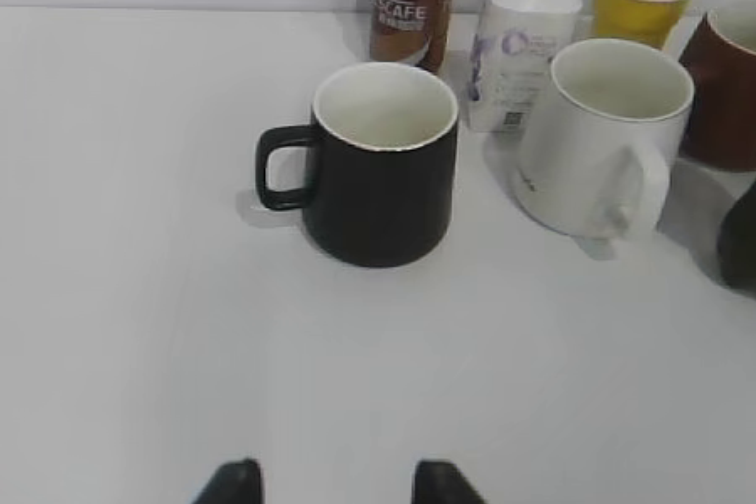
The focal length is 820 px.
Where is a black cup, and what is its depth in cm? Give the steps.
Position in the image: (367, 210)
Edge pixels: (351, 262), (361, 64)
Apparent span = sqrt((361 - 351)^2 + (262 - 64)^2) = 198 px
Physical span: about 11.4 cm
Depth = focal length * physical span / apparent span = 820 * 11.4 / 198 = 47.2 cm
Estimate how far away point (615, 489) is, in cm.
38.7
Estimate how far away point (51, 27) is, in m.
0.66
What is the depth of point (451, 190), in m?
0.48
